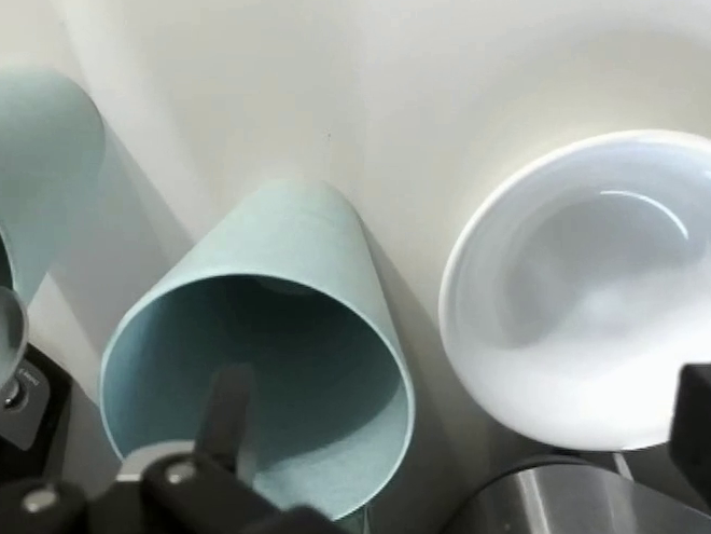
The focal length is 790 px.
please estimate depth for the cup seen at (x=43, y=152)
Answer:
about 24.0 cm
The cup seen at (x=43, y=152) and the point at (x=289, y=176): distance?
Answer:
about 10.8 cm
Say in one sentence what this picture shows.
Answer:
A robot gripper's view of a pale blue-green cup and a white bowl against a pale surface, with another blue-green object partly in view at the left.
Which is the closer of the two, the point at (x=289, y=176) or the point at (x=159, y=521)?
Answer:
the point at (x=159, y=521)
Could you estimate how far the point at (x=514, y=64) is from the camera?
Answer:
about 30.1 cm
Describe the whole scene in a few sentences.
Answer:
A pale blue-green cup is tilted with its open mouth toward the camera, and a white bowl sits to its right against a pale background. Another pale blue-green, cup-like object is partly visible at the left edge. Dark gripper parts reach in from the bottom and right, and a shiny grey object sits below the bowl.
